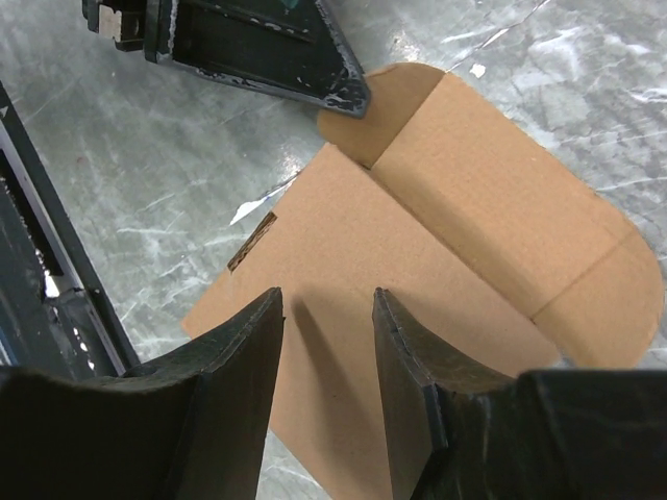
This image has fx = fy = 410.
- Is pixel (365,130) in front of pixel (425,285), as seen from the camera? Yes or no?
- no
- How far back from the lens is pixel (152,433)?
- 5.3 cm
- What's the distance from my viewpoint to pixel (100,334)?
- 26.9 cm
- how far pixel (567,43) from pixel (100,334)
- 31.3 cm
- Report the depth value at pixel (567,43).
- 18.2 cm
- Checking: how far is pixel (334,193) from my camera right now?
- 15.3 cm
